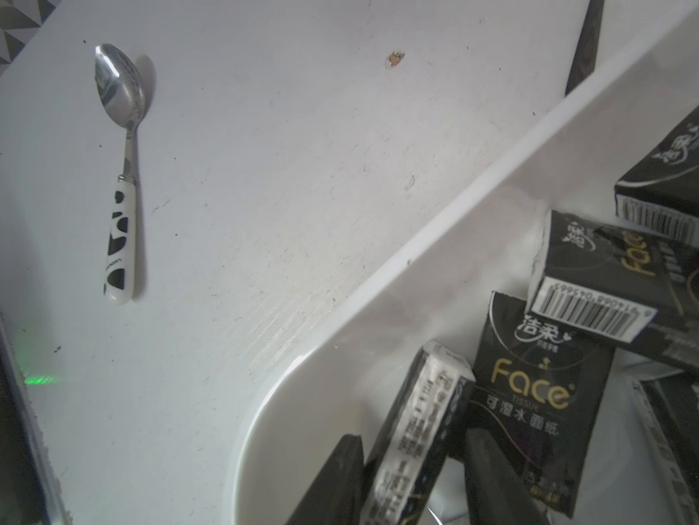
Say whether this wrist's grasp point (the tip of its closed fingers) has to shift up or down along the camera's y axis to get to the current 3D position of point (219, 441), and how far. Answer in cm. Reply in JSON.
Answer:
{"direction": "down", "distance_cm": 3.6}

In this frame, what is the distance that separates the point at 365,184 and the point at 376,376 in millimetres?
93

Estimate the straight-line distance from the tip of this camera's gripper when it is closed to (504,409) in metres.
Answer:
0.041

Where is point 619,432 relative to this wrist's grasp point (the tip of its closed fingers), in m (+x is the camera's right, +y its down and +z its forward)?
(0.085, 0.005, 0.001)

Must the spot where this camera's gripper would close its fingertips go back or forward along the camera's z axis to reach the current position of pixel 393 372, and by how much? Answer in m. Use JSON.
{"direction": "forward", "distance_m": 0.039}

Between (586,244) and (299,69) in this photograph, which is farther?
(299,69)

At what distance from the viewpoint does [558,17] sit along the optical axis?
0.451ft

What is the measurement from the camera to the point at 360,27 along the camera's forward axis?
18.4 centimetres

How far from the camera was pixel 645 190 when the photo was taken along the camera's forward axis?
3.62 inches

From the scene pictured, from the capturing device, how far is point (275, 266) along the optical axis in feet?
0.570

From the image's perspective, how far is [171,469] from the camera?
17.4cm

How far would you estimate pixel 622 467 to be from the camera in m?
0.091

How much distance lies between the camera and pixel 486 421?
0.318ft

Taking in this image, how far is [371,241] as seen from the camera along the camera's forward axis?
0.154 metres

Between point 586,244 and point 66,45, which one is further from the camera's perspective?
point 66,45

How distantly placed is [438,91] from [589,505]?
18.5 centimetres

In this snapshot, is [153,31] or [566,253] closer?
[566,253]

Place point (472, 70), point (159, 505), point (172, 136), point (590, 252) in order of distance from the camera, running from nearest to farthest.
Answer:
1. point (590, 252)
2. point (472, 70)
3. point (159, 505)
4. point (172, 136)

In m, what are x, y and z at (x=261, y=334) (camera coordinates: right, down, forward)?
(-0.047, 0.038, 0.168)

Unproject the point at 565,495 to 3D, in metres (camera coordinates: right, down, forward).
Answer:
(0.070, 0.071, 0.083)

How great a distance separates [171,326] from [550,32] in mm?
259

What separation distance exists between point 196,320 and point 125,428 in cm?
7.3

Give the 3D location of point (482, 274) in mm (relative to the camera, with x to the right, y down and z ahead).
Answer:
(61, 5, 126)

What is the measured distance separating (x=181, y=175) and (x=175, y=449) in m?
0.158

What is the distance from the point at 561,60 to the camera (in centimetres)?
13.3

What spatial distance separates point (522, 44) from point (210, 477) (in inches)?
10.46

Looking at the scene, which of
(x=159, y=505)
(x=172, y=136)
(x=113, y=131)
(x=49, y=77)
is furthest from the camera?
(x=49, y=77)
